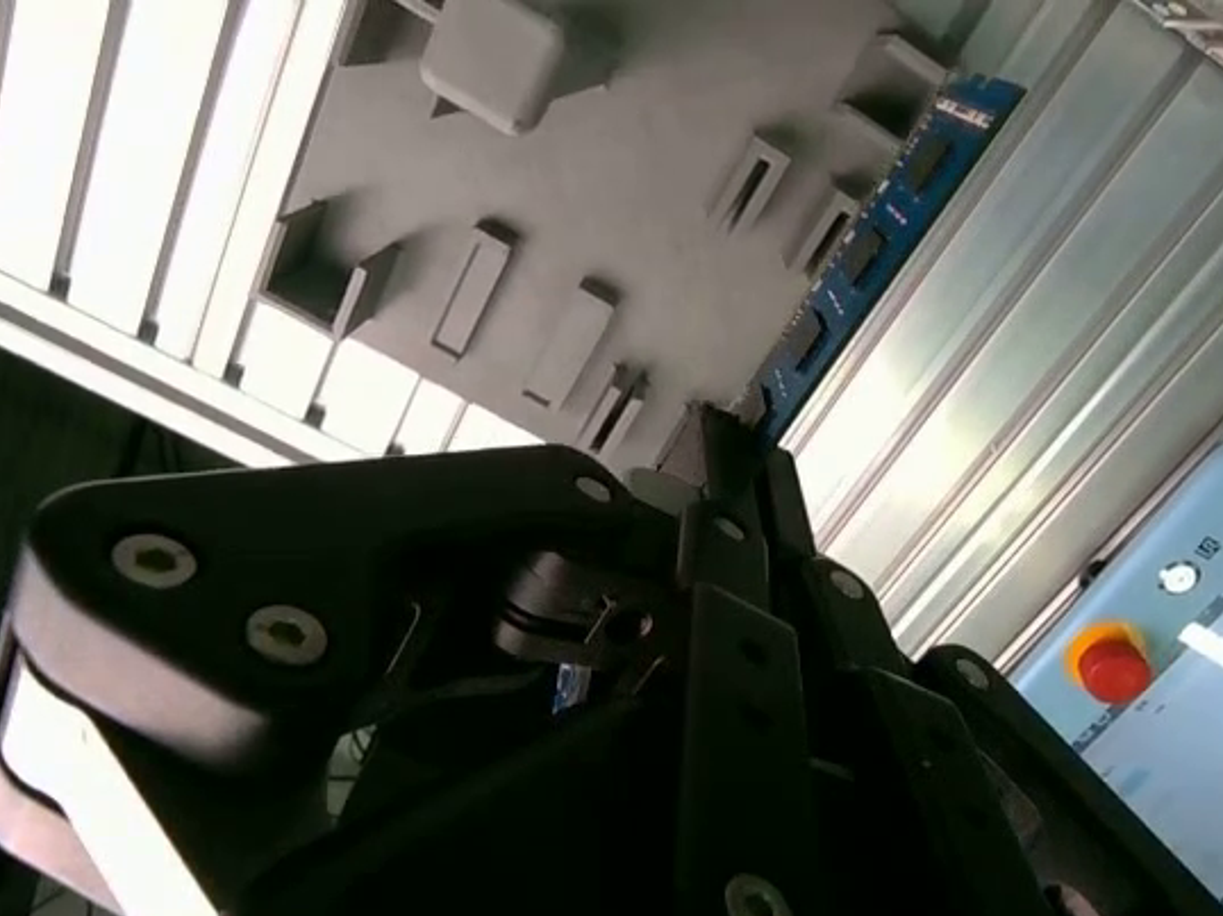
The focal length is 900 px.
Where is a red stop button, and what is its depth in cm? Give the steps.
Pixel: (1115, 671)
Opposite edges: (1099, 640), (1129, 701)
Size in pixels = sqrt((1129 - 1099)^2 + (701 - 640)^2) = 68 px
Actual size ≈ 3.1 cm
Distance from the camera = focal length * actual size / size in pixels = 900 * 3.1 / 68 = 41.0 cm
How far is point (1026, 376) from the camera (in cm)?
38.9
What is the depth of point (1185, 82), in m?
0.331
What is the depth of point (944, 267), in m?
0.368
